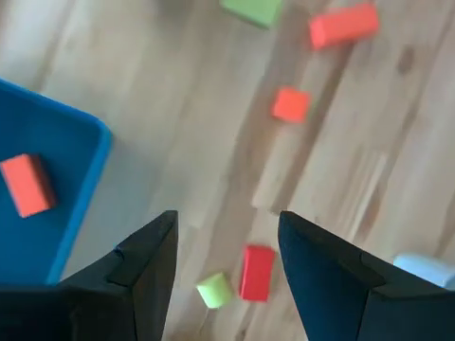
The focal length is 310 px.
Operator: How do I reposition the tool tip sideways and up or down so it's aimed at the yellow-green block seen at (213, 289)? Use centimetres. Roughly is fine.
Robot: left: 0 centimetres, down: 19 centimetres
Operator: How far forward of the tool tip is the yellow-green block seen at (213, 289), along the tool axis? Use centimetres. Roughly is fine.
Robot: approximately 19 centimetres
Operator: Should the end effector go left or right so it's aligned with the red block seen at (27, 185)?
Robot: left
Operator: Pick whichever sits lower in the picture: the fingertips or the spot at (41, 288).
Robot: the spot at (41, 288)
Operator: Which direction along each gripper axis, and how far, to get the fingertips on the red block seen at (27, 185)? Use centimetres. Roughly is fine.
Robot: left: 19 centimetres, down: 6 centimetres, forward: 19 centimetres
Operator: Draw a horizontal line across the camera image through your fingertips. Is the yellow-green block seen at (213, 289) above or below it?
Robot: below
